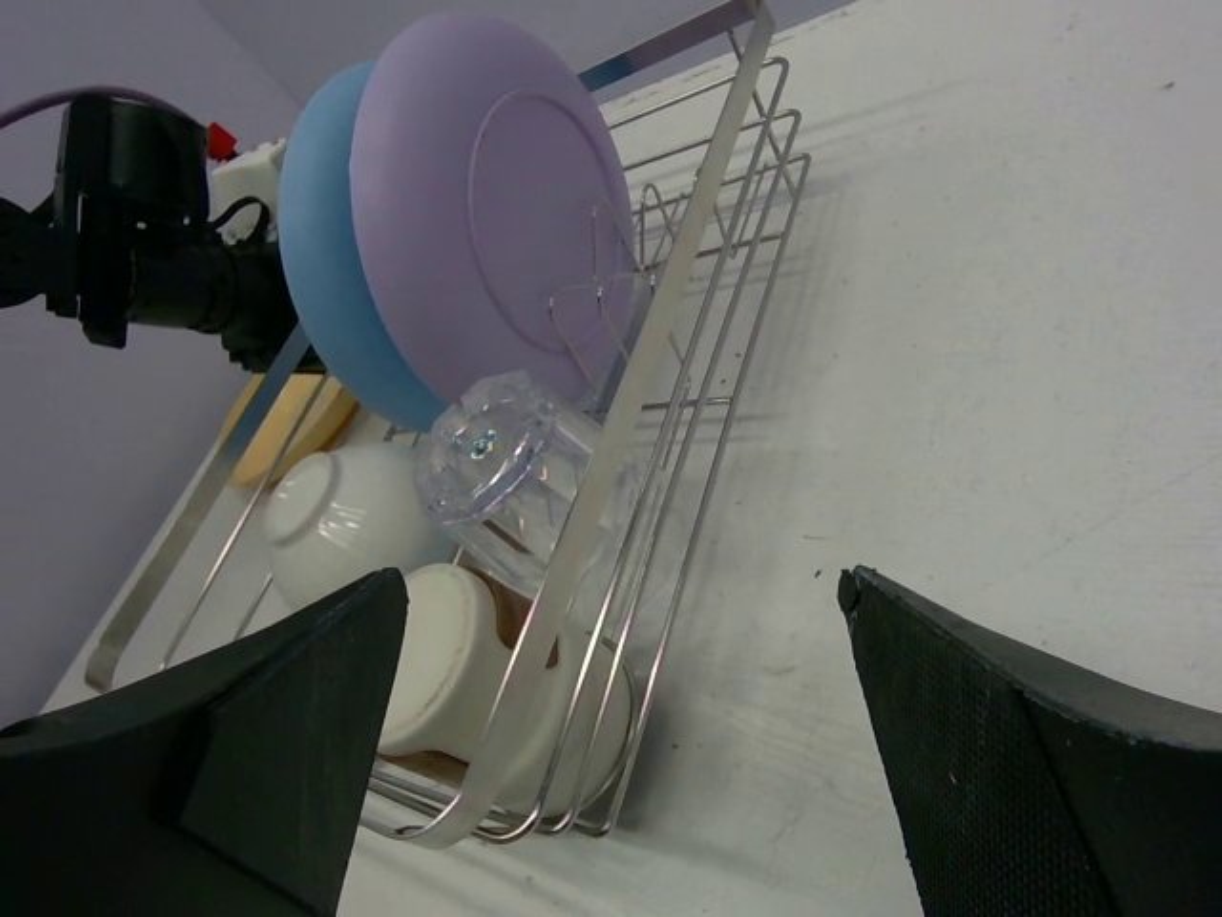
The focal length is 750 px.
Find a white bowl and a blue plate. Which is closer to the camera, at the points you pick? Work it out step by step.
White bowl: pixel (346, 516), depth ≈ 37.9 cm
Blue plate: pixel (319, 256), depth ≈ 32.8 cm
Depths: 32.8 < 37.9
Closer: blue plate
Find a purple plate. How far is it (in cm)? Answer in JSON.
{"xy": [485, 161], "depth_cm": 32.2}
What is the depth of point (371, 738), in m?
0.127
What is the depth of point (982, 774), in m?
0.089
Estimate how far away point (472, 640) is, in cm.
23.1
